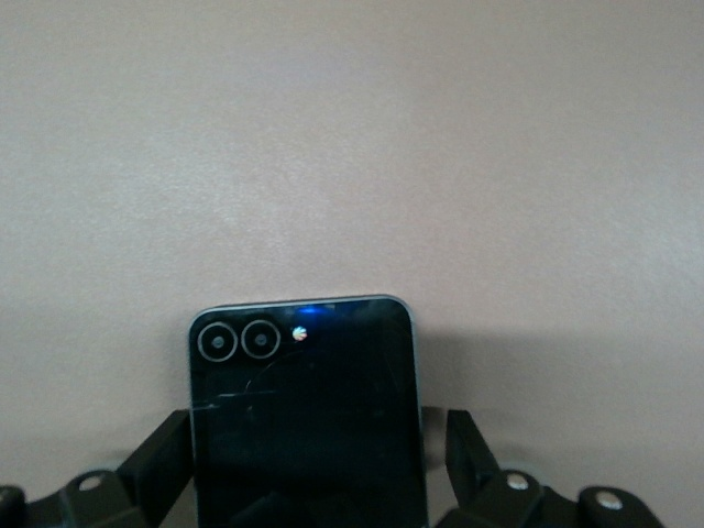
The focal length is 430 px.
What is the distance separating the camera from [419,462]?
0.14m

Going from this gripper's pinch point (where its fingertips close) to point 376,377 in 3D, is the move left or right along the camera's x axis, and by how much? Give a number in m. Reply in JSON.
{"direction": "right", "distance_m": 0.018}

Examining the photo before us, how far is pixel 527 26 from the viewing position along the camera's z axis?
160mm

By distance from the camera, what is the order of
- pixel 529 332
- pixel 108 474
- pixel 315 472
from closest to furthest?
pixel 108 474 → pixel 315 472 → pixel 529 332

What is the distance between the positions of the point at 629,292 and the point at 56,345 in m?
0.21

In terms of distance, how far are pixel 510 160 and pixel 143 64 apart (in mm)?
137

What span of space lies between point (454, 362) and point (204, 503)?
0.09 metres

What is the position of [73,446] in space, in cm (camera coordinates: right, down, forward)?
(-9.6, 6.1, 14.3)

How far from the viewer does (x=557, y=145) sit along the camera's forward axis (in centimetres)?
15.8

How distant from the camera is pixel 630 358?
156 mm

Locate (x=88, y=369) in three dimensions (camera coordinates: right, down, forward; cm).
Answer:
(-9.1, 3.5, 14.5)

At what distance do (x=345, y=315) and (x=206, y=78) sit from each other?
98 mm

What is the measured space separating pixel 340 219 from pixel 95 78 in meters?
0.10

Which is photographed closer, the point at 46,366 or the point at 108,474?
the point at 108,474

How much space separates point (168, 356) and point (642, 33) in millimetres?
213

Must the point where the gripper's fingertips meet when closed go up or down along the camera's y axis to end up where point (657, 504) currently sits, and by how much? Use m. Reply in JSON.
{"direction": "down", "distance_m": 0.027}

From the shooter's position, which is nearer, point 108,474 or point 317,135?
point 108,474

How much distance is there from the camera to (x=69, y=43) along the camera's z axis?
0.15m

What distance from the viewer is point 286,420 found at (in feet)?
0.44

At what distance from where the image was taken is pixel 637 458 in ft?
0.51

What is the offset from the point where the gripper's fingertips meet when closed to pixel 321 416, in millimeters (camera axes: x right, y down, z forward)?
(0, -12, -29)

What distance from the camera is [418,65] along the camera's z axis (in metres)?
0.16

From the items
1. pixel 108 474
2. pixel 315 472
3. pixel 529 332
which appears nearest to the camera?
pixel 108 474

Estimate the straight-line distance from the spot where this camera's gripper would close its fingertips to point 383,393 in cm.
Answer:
3.9

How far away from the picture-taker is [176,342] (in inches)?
5.78

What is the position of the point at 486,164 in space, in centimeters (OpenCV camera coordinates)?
(4.9, -3.7, 15.6)

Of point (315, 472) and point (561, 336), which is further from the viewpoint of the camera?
point (561, 336)
